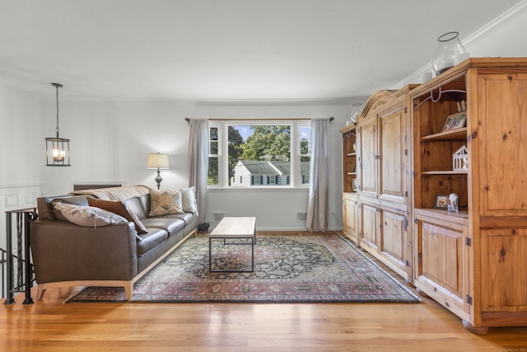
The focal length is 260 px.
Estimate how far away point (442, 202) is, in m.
2.332
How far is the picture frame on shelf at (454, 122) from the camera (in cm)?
217.4
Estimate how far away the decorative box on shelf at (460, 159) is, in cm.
220.1
